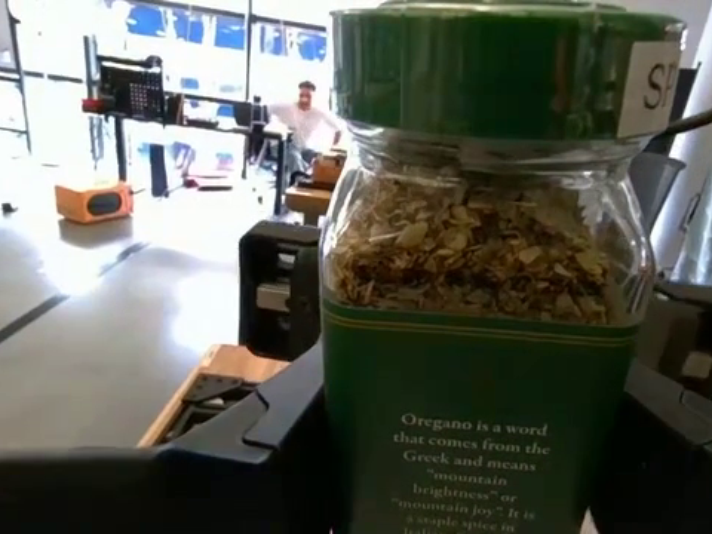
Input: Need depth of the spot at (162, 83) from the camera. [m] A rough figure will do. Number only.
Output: 3.56
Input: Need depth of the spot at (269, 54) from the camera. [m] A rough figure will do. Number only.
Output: 3.58
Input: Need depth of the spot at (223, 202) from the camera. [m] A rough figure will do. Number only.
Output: 3.93
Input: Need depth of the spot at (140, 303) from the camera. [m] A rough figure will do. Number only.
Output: 2.67
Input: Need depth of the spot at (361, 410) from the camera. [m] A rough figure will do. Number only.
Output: 0.07
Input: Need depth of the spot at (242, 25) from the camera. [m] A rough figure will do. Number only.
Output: 3.56
